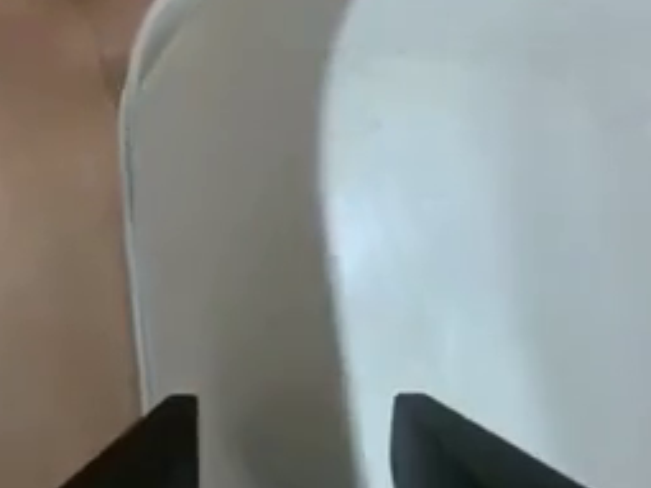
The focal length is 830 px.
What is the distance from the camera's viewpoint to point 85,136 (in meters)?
0.23

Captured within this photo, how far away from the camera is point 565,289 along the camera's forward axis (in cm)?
27.8

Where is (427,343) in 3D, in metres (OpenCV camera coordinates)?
(0.030, 0.030, 0.254)

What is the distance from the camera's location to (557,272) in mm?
277

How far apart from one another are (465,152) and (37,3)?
134 mm

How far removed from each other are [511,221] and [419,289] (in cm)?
4.0

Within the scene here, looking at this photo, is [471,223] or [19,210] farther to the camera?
[471,223]

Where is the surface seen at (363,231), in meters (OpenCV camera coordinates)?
(0.010, -0.003, 0.249)

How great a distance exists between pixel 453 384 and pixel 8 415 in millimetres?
130

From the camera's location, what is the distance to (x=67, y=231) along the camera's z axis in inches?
8.97

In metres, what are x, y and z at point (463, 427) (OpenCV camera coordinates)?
(0.015, 0.021, 0.095)

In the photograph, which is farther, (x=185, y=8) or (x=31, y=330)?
(x=185, y=8)

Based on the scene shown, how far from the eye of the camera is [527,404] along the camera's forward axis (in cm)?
26.4

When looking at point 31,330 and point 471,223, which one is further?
point 471,223

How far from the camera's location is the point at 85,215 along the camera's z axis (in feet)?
0.76

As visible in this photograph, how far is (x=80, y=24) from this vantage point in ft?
0.79

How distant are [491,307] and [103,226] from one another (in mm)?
122

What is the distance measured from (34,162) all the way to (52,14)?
44 millimetres

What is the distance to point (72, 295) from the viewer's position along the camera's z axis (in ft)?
0.74

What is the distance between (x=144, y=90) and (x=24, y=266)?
2.36 inches

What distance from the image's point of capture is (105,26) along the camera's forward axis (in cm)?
24.2
